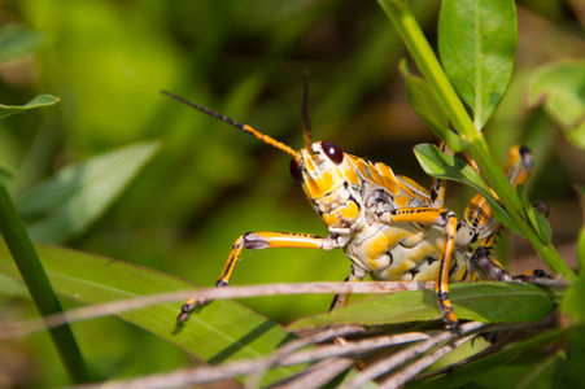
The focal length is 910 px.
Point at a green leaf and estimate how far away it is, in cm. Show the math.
Pixel: (461, 298)
Edges: (289, 327), (559, 291)
Apparent size = √((559 - 289)² + (327 - 291)²) = 272 px
Actual size ≈ 3.8 cm
Depth = focal length · actual size / apparent size = 910 · 3.8 / 272 = 12.7 cm
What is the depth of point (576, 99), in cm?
18.2
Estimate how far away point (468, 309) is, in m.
0.127
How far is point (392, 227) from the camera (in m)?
0.160
